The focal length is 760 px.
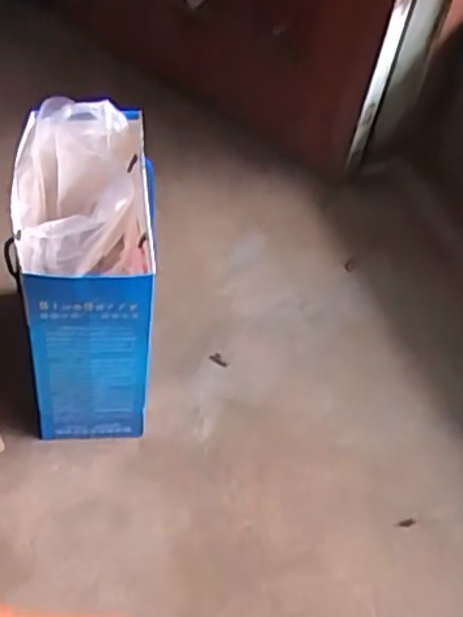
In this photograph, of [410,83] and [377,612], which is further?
[410,83]

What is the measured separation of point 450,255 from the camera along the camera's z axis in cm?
111.8

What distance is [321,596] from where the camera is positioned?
31.27 inches

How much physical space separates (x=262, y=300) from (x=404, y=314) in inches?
7.57

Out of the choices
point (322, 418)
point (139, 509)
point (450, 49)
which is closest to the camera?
point (139, 509)

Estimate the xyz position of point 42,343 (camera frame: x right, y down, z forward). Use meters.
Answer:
(-0.184, 0.034, 0.731)

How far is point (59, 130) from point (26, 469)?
1.236ft

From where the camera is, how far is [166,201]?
1167 mm

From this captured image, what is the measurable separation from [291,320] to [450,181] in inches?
13.60

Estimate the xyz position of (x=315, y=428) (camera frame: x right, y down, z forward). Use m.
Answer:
(0.099, 0.141, 0.927)

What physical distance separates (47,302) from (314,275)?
19.58 inches

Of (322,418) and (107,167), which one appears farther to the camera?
(322,418)

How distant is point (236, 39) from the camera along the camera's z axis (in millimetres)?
1271

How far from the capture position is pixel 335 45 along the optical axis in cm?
115.4

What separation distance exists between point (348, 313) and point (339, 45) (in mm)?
413

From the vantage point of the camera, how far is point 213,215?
46.21 inches

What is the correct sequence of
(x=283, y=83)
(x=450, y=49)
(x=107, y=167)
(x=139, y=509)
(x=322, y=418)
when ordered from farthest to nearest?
(x=283, y=83)
(x=450, y=49)
(x=322, y=418)
(x=139, y=509)
(x=107, y=167)

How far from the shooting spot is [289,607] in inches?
30.90

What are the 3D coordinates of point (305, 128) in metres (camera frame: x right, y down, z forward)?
(0.120, -0.295, 1.254)

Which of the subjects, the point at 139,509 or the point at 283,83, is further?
the point at 283,83

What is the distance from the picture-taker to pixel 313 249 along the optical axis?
44.46 inches

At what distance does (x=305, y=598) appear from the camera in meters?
0.792

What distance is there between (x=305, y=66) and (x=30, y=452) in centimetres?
74.4
